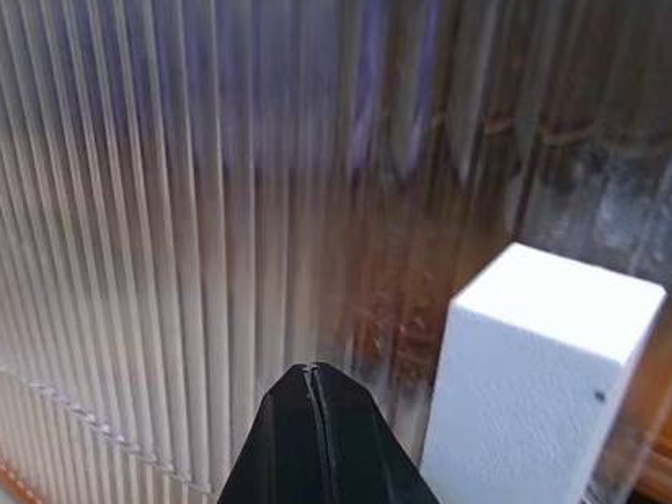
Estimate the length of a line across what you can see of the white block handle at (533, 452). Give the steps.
Real size ≈ 2.2 cm
Opposite edges: (431, 410), (591, 476)
Size in the image = sqrt((591 - 431)^2 + (476 - 410)^2) = 173 px
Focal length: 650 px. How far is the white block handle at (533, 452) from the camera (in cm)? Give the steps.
Depth = focal length * real size / size in the image = 650 * 2.2 / 173 = 8.3 cm
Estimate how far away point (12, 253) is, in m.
0.18
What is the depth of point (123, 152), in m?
0.13
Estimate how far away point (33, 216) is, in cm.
16.0
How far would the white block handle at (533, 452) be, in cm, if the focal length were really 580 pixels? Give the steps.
Depth = focal length * real size / size in the image = 580 * 2.2 / 173 = 7.4 cm
